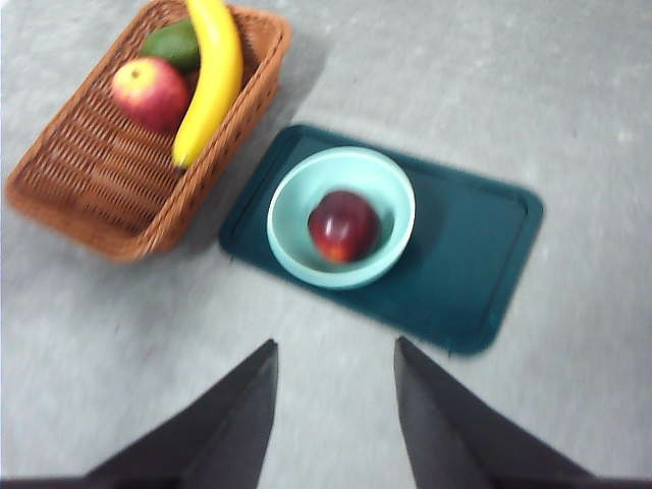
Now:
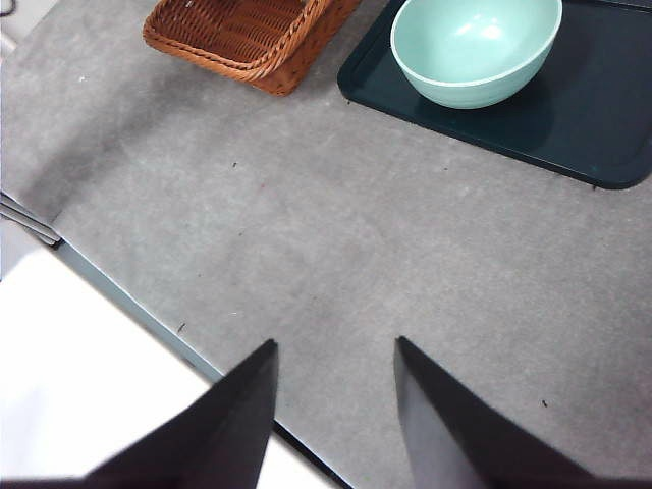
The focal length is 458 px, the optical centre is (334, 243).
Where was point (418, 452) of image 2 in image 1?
on the gripper
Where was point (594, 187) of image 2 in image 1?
[449, 354]
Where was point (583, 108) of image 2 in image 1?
[434, 277]
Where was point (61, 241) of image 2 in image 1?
out of view
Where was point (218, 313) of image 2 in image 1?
out of view
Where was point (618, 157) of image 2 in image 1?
[465, 327]
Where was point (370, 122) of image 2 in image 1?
[252, 283]
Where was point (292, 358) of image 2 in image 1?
out of view
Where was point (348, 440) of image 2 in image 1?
out of view
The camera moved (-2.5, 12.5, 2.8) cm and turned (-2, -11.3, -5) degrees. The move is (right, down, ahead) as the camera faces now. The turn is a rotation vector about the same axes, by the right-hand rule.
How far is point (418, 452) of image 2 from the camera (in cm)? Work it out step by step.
Same point in image 1: it moves with the camera, so can't triangulate
Depth by eye ≈ 9.9 cm
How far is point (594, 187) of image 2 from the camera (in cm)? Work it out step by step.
Same point in image 1: (449, 354)
Lens distortion: small
Without the rotation = (449, 354) rotated by (2, 11.3, 5) degrees = (539, 359)
Parallax in y = 359 − 187 = 172 px
Pixels from centre = 359 − 243 = 116 px
Depth = (focal length × move down − pixels from centre × move ahead) ÷ parallax = (458 × 12.5 − 116 × 2.8) ÷ 172 = (5725 − 324.8) ÷ 172 = 5400.2 ÷ 172 = 31.4 cm
